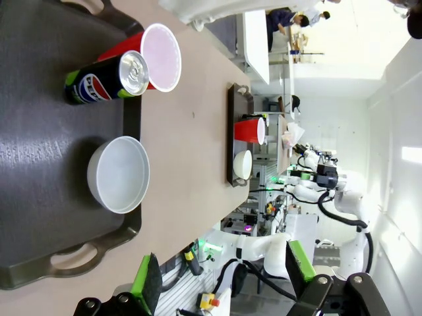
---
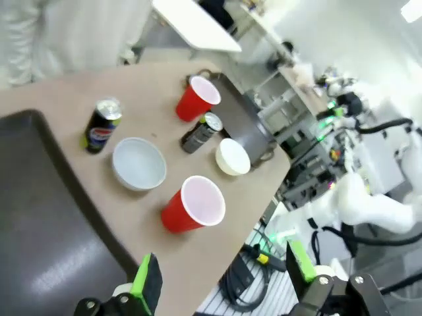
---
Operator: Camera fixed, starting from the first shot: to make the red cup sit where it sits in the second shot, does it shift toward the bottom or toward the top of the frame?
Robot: toward the bottom
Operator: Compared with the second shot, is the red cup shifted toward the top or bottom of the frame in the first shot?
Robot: top
